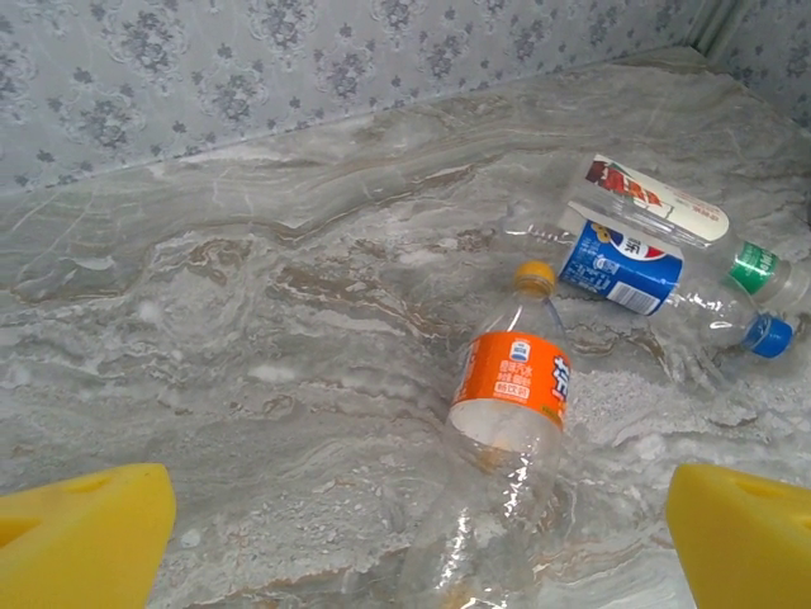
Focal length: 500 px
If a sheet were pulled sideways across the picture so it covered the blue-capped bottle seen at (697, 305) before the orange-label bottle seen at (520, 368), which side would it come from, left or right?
right
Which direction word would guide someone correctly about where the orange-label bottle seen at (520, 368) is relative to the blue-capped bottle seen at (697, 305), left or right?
left
